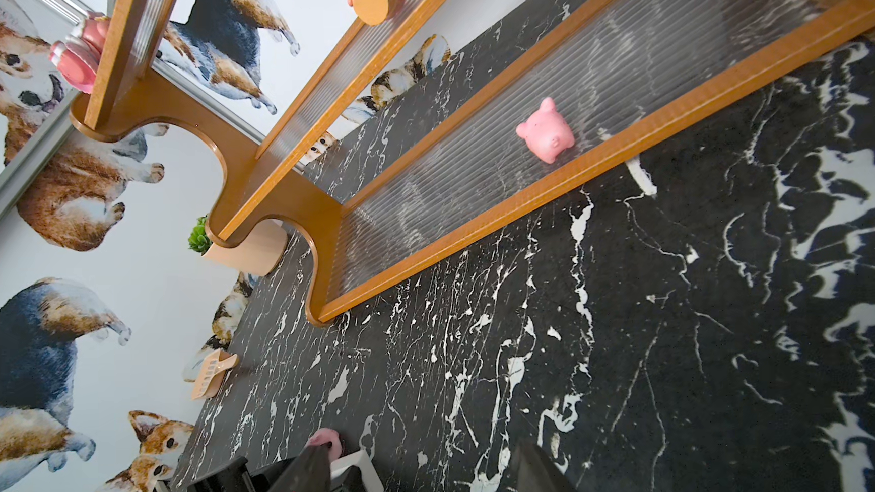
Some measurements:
Q1. Say whether the pink pig toy at (545, 131) is less than 10 cm from the pincer tips.
A1. no

